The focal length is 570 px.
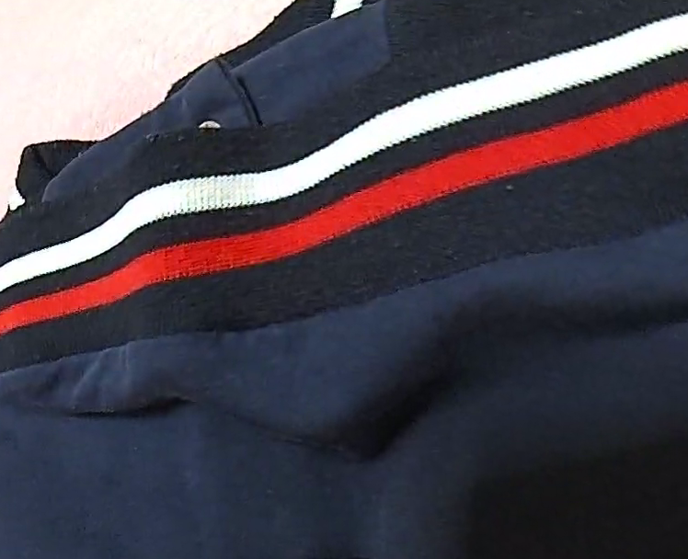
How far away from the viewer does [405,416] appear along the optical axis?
0.10 metres

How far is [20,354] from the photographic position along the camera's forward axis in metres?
0.14

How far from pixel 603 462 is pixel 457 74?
72mm

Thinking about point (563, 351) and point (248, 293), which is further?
point (248, 293)

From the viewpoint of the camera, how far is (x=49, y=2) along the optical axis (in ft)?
0.85

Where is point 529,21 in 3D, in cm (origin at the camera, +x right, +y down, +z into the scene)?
(3.4, -5.0, 9.5)

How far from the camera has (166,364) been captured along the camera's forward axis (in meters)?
0.12

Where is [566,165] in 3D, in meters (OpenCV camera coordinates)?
(0.036, -0.020, 0.087)

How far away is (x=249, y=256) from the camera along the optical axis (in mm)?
111

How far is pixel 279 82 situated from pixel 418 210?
0.05m

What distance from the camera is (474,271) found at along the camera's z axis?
0.09 metres

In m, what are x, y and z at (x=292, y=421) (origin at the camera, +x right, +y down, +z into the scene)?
(-0.010, 0.027, 0.105)

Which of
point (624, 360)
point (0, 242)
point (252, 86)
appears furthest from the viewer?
point (0, 242)

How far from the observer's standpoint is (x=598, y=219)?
0.277 feet

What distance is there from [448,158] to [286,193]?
32mm

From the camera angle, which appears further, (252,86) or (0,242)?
(0,242)

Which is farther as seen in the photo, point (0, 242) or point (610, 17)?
point (0, 242)

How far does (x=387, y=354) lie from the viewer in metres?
0.10

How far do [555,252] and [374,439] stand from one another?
0.154 feet

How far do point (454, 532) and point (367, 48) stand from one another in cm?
9.6

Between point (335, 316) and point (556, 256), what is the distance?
40mm

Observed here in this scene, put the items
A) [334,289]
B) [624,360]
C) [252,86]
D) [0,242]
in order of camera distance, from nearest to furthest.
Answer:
1. [624,360]
2. [334,289]
3. [252,86]
4. [0,242]

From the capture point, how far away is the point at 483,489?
8.8 centimetres
